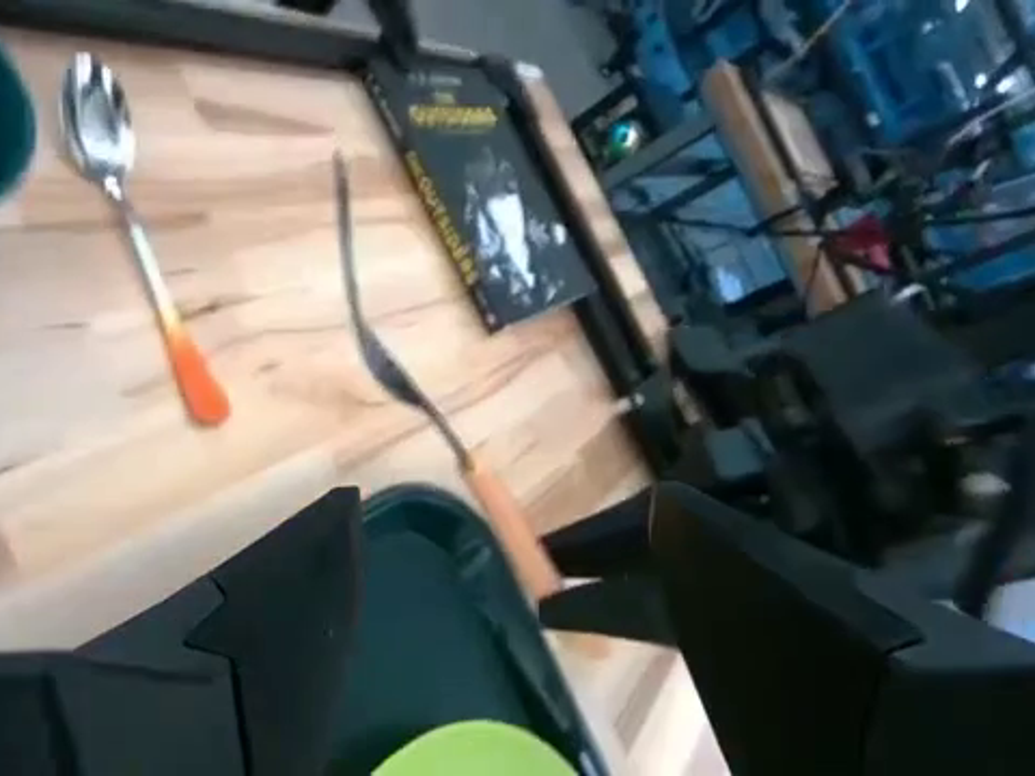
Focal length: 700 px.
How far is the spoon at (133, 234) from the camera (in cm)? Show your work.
Real size ~ 16.6 cm
Opposite edges: (74, 56), (197, 422)
Size in pixels = sqrt((197 - 74)**2 + (422 - 56)**2) = 386 px
Depth = focal length * real size / size in pixels = 700 * 16.6 / 386 = 30.1 cm
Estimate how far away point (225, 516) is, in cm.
29.9
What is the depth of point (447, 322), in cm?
46.6
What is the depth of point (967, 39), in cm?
344.0
